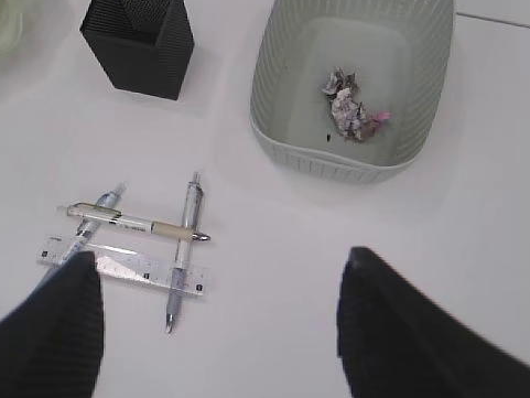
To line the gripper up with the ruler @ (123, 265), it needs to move 3.2 inches to the left.
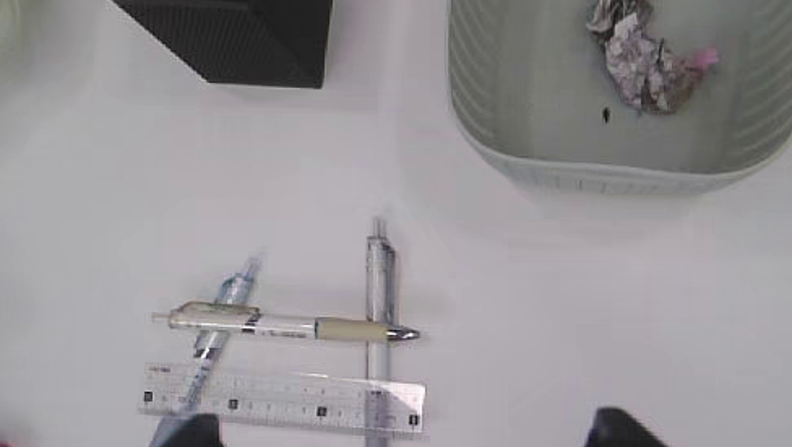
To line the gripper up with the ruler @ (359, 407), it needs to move 0.7 inches to the left.
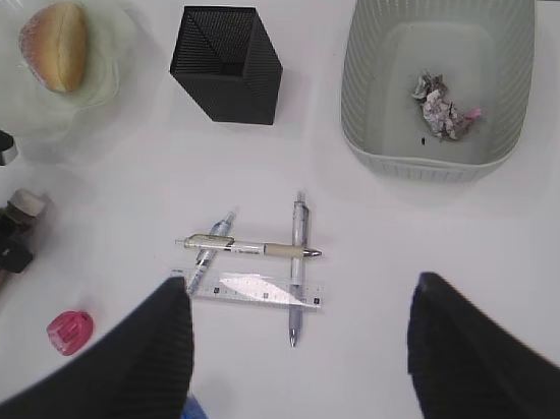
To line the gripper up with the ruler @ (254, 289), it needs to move 1.5 inches to the left.
